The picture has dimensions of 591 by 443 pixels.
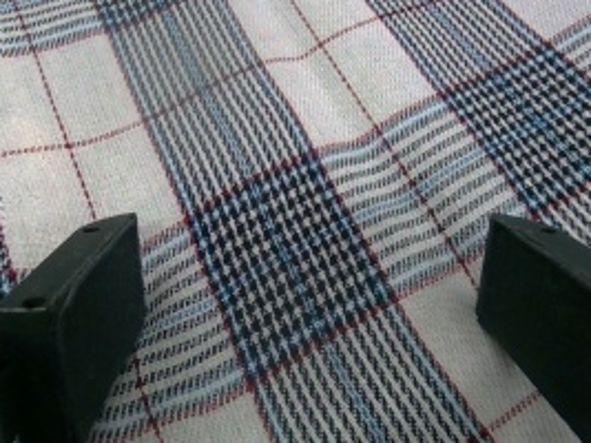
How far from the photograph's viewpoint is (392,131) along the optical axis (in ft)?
0.430

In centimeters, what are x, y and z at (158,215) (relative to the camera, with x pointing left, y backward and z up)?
(3.3, -11.3, 0.1)

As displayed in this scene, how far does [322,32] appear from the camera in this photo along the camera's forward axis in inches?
5.82

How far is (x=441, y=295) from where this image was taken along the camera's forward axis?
10.0cm

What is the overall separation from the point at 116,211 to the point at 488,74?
0.110 m

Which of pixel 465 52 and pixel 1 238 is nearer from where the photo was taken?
pixel 1 238

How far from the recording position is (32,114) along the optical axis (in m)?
0.122

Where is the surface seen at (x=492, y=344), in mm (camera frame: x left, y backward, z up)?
(-37, -93, -23)

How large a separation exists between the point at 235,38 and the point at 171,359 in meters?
0.097

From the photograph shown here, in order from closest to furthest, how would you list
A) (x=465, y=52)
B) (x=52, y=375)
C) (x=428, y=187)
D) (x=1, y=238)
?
(x=52, y=375) → (x=1, y=238) → (x=428, y=187) → (x=465, y=52)

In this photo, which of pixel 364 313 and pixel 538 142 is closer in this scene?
pixel 364 313

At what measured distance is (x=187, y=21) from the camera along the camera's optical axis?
145mm

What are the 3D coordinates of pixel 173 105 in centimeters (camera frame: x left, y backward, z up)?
(3.4, -13.0, 3.2)

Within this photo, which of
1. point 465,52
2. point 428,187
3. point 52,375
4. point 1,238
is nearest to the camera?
point 52,375

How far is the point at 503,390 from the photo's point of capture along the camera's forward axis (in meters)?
0.089

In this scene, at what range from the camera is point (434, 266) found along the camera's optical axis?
0.365 feet

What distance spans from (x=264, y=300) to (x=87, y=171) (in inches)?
2.18

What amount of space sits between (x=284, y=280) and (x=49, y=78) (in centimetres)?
8.7

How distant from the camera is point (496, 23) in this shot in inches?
5.94

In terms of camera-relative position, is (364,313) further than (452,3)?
No

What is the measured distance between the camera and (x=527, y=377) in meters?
0.090

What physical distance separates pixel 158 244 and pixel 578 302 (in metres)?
0.080
